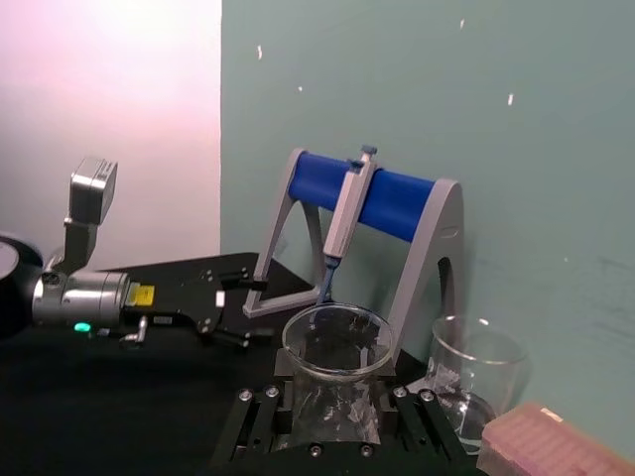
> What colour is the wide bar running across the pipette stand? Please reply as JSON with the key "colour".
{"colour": "blue"}
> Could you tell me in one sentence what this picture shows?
A gripper holds a clear glass container over a dark work surface, with a pipette on a stand, another glass container, a pinkish box and a second robot arm nearby.
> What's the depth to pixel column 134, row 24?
~0.905m
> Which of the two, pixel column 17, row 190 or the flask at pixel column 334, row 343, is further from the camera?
pixel column 17, row 190
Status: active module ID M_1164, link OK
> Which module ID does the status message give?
M_1164
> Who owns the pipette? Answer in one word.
Unknown
